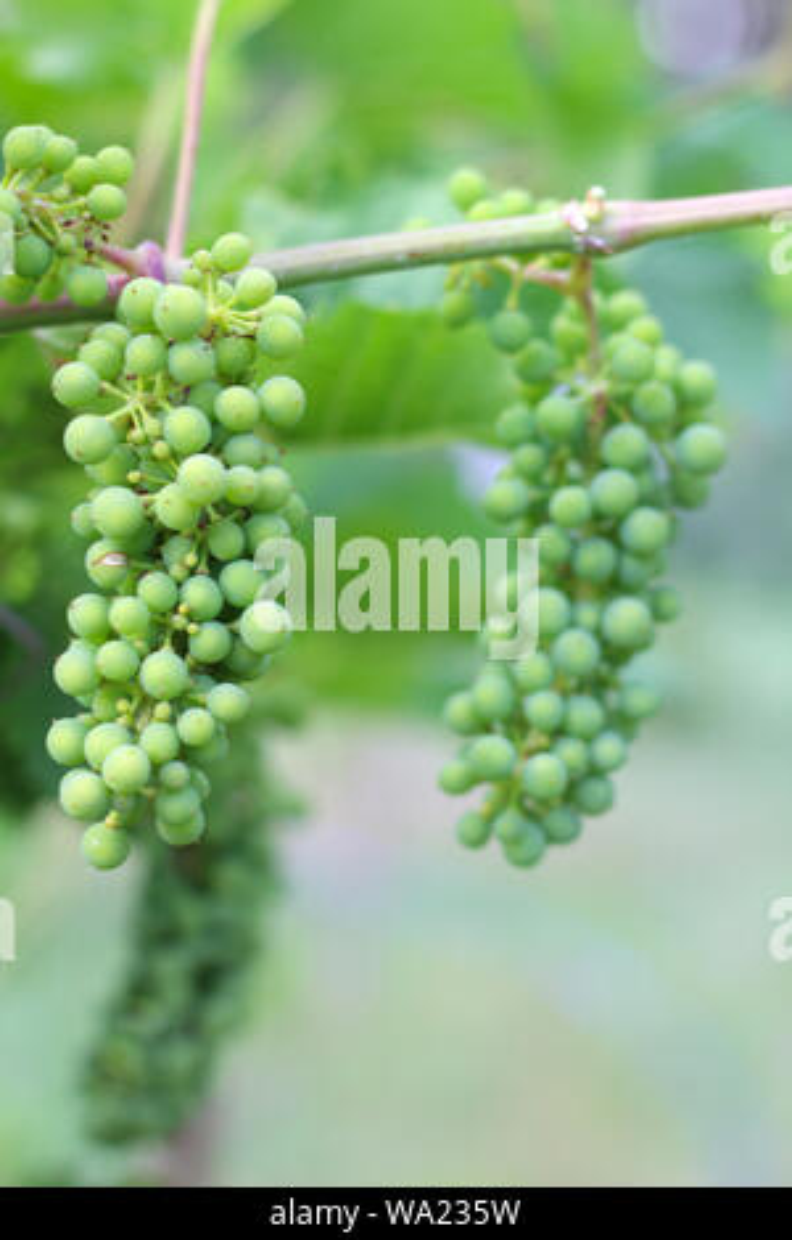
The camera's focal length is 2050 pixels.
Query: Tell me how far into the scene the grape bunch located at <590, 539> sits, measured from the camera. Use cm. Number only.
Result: 36
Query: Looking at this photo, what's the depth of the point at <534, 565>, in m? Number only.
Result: 0.36
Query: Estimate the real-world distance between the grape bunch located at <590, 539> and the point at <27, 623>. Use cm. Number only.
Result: 14
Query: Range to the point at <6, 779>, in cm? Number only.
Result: 47
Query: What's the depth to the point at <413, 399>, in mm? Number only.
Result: 442
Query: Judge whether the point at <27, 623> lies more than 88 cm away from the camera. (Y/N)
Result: N
